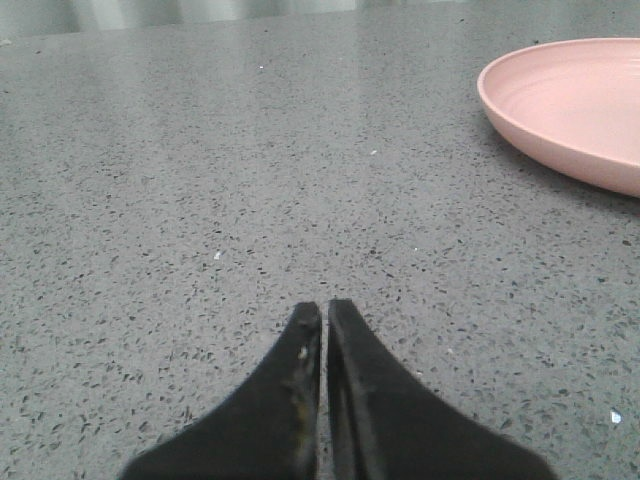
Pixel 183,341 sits 179 mm from the camera.
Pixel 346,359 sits 84 mm from the camera.
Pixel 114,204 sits 261 mm from the camera.
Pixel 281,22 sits 590 mm from the camera.
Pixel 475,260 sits 208 mm from the camera.
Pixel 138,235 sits 236 mm from the camera.
